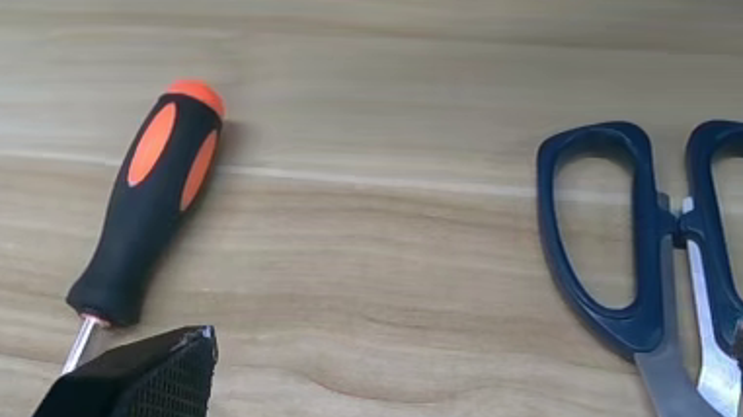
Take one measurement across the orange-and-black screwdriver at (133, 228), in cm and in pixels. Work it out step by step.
Actual span ~ 2.2 cm
Endpoints: (106, 215), (166, 244)
Span in pixels = sqrt((166 - 106)**2 + (244 - 215)**2) = 67 px
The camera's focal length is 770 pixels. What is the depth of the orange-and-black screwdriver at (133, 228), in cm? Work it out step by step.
Depth = focal length * actual span / span in pixels = 770 * 2.2 / 67 = 25.3 cm
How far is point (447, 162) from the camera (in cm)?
26.0
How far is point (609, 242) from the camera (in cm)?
23.7
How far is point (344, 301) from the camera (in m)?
0.238
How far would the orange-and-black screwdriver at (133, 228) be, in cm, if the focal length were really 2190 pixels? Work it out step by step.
Depth = focal length * actual span / span in pixels = 2190 * 2.2 / 67 = 71.9 cm
